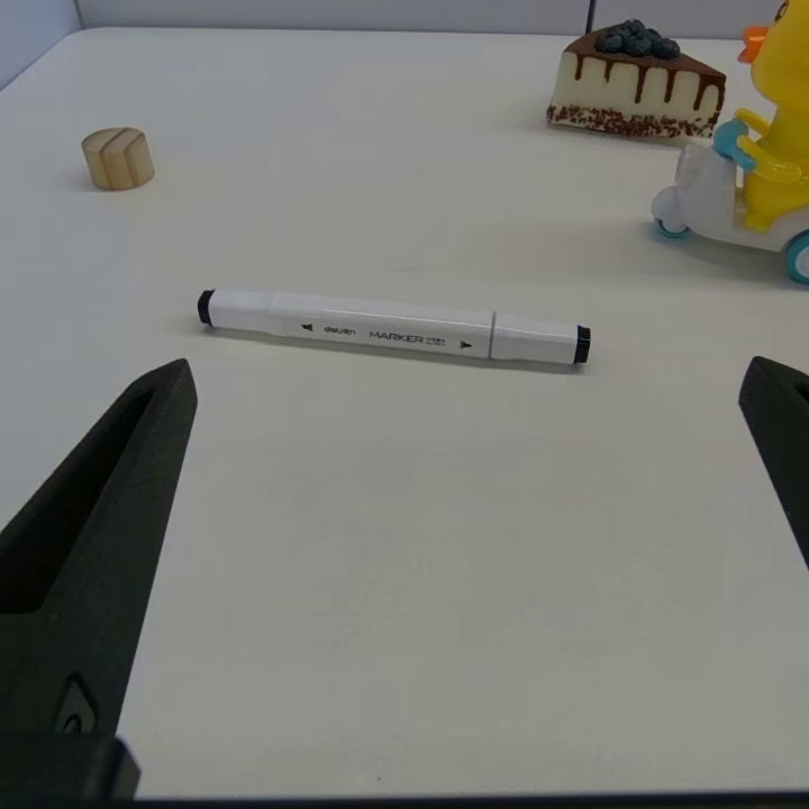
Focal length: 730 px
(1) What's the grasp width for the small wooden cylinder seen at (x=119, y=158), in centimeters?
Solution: 3.3 centimeters
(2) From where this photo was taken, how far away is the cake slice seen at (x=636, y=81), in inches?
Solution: 15.9 inches
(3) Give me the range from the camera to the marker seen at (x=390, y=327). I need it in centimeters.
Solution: 28.0 centimeters
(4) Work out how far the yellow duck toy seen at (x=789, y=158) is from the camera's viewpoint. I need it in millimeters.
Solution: 294 millimeters
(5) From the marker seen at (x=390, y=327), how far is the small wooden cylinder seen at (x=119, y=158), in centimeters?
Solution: 19.6 centimeters
